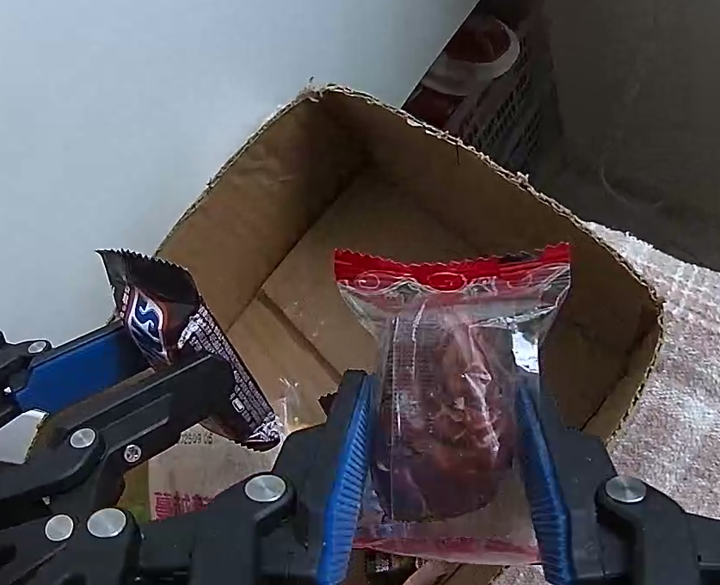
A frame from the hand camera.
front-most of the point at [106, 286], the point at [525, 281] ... point at [525, 281]
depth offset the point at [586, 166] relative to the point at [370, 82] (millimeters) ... 460
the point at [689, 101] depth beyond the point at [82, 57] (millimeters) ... 321
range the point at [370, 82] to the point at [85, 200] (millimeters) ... 229
